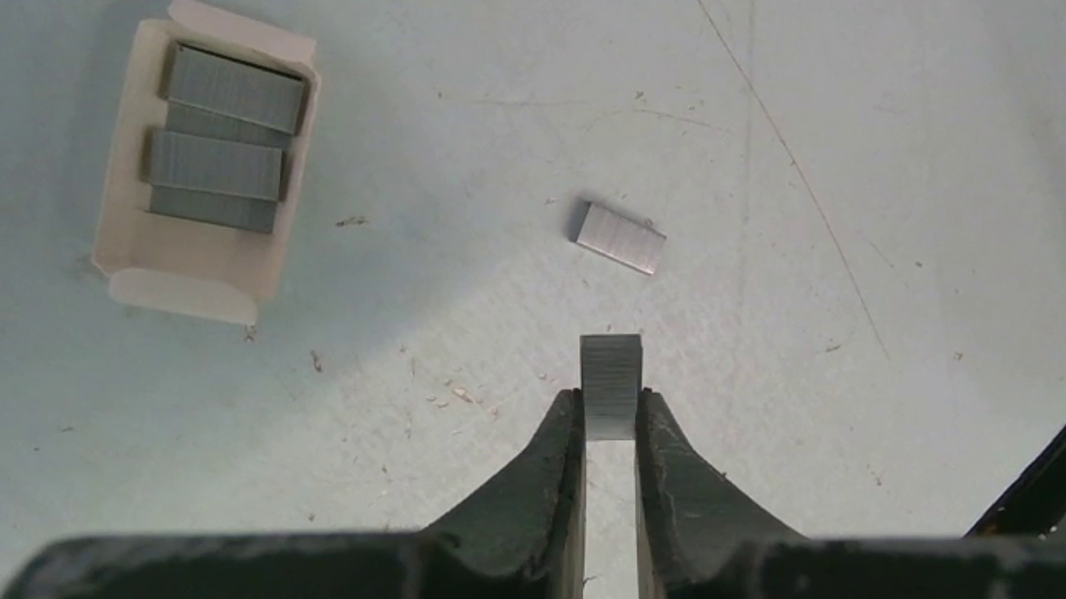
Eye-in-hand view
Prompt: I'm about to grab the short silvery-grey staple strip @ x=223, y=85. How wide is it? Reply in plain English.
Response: A grasp on the short silvery-grey staple strip @ x=223, y=85 requires a jaw opening of about 0.012 m.

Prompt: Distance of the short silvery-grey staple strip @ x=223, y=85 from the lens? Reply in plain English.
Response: The z-distance from the camera to the short silvery-grey staple strip @ x=223, y=85 is 0.158 m.

